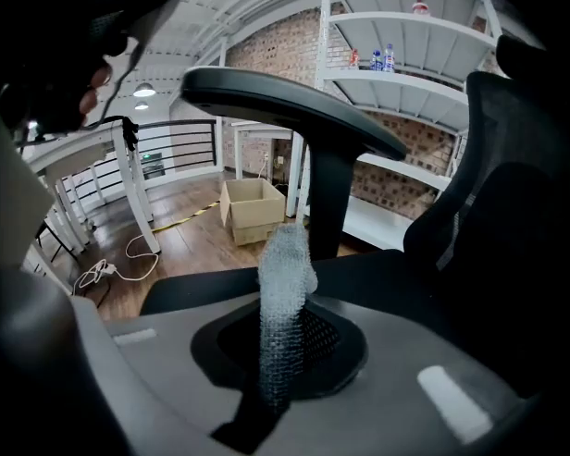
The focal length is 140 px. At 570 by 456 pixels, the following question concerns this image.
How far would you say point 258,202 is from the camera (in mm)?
729

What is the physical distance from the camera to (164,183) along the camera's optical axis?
1.815m

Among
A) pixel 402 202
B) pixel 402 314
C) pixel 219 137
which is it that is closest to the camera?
pixel 402 314

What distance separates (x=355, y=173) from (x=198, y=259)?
1.441m

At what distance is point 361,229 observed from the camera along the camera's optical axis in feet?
2.612

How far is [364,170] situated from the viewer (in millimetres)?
1130

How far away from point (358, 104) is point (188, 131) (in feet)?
8.491

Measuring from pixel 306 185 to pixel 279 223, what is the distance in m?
0.309

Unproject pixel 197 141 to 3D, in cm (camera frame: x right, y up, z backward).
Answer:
(-158.1, 154.1, -202.6)

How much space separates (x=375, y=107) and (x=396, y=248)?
3.579 feet

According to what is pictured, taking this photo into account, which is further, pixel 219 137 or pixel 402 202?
pixel 219 137

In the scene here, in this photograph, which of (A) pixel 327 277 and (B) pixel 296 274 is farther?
(A) pixel 327 277

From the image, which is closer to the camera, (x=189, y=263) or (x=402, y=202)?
(x=189, y=263)

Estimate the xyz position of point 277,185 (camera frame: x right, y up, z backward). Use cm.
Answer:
(-10.6, 57.4, -182.9)

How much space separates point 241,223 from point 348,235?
2.654ft

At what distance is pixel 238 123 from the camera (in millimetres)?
1091

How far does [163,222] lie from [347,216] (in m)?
1.481

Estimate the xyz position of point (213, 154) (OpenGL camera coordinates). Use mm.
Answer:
(-1381, 1398, -2321)

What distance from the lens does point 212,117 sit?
6.416 feet

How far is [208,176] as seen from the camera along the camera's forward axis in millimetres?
2130

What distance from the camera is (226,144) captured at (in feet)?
7.318

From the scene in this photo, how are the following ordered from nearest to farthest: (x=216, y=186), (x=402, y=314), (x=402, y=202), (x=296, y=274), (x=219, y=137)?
(x=296, y=274) < (x=402, y=314) < (x=402, y=202) < (x=216, y=186) < (x=219, y=137)

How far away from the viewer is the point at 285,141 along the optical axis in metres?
1.530
